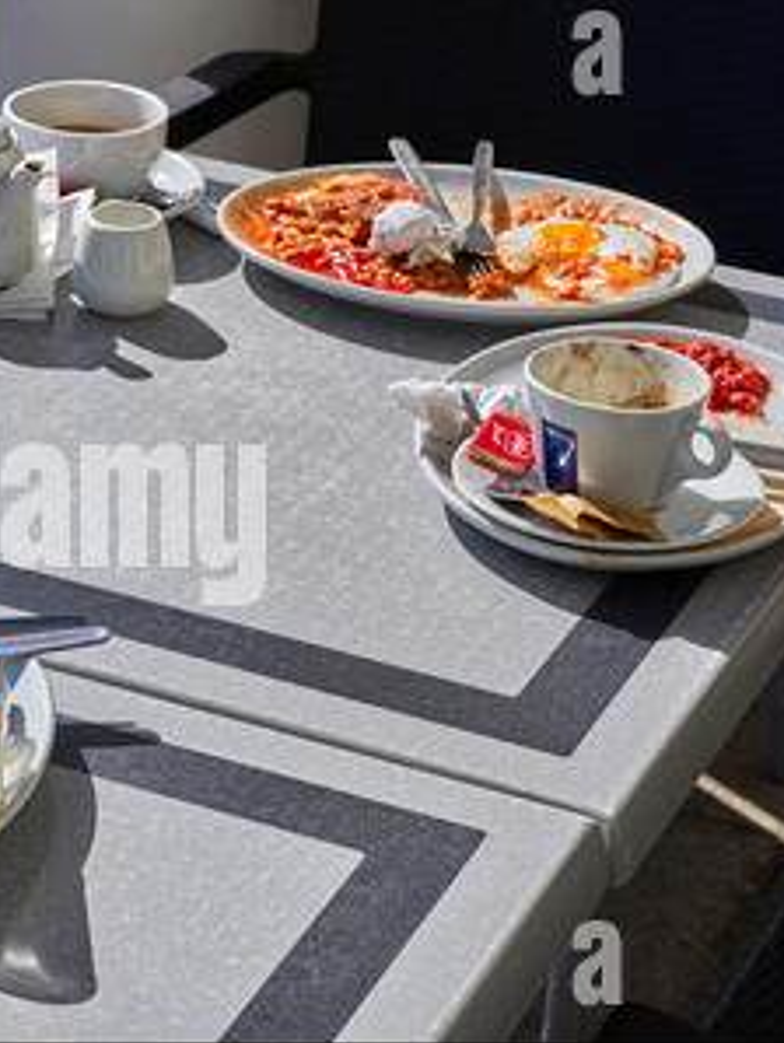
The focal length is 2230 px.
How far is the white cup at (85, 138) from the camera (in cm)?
204.5
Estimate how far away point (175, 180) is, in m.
2.07
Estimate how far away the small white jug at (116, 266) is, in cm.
184.1
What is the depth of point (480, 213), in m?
1.94
